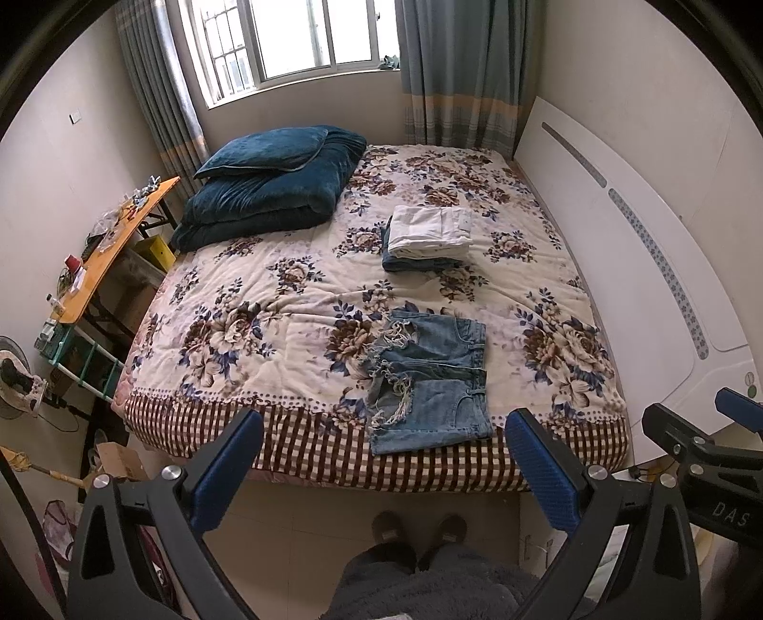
| the patterned blanket range from camera | 937 mm. |
| lens-to-dark teal cloth at column 266, row 201 distance | 1133 mm. |
| the white cloth at column 419, row 231 width (real) | 273 mm. |
| depth of the white cloth at column 419, row 231 | 948 mm. |
| depth order the white headboard vs the pillow at column 284, row 149 - farther | The pillow. |
